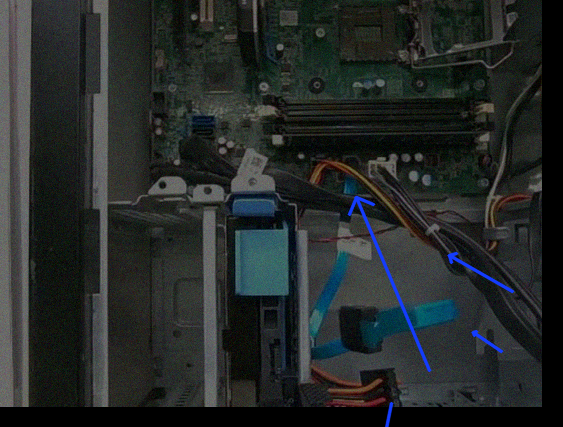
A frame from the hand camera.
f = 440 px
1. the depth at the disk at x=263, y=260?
Around 17.4 cm.
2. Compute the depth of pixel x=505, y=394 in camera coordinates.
Around 30.1 cm.
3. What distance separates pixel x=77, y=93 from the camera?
Around 16.4 cm.
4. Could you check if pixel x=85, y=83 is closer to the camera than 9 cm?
No.
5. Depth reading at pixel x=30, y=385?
Around 15.2 cm.
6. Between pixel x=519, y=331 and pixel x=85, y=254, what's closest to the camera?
Pixel x=85, y=254.
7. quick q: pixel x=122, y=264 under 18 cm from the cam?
No.
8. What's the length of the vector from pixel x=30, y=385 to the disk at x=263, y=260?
Around 9.6 cm.
